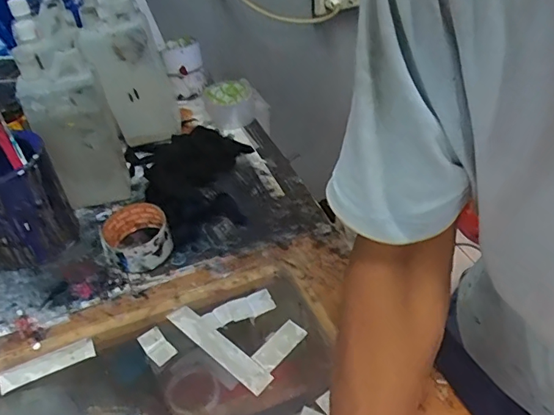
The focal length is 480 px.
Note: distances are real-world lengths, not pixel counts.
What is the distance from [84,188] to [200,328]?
260 mm

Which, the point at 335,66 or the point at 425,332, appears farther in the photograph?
the point at 335,66

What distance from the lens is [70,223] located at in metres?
0.611

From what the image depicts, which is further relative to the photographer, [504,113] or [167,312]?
[167,312]

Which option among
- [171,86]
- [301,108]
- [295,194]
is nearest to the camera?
[295,194]

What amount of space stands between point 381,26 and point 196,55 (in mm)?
634

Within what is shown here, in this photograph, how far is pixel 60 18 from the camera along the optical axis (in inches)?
26.74

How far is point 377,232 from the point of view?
0.358 meters

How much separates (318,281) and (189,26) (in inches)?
24.71

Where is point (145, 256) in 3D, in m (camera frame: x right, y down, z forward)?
(-0.158, 0.059, 0.564)

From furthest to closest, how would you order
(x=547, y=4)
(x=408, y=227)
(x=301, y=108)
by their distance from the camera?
(x=301, y=108) > (x=408, y=227) > (x=547, y=4)

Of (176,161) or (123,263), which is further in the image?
(176,161)

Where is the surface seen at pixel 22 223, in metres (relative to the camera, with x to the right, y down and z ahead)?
(-0.300, 0.019, 0.548)

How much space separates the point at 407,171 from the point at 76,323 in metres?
0.411

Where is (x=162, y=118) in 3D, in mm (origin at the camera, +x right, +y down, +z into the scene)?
(-203, -159, 838)

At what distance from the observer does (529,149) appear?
26.6cm

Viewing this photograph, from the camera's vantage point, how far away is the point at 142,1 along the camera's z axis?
2.568 feet

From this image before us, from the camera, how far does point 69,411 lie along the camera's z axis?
669 millimetres

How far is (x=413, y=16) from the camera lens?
27.1cm

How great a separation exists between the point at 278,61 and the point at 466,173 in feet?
3.188

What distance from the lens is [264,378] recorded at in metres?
0.485

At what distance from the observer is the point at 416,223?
0.344m

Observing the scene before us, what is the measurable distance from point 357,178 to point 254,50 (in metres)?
0.887
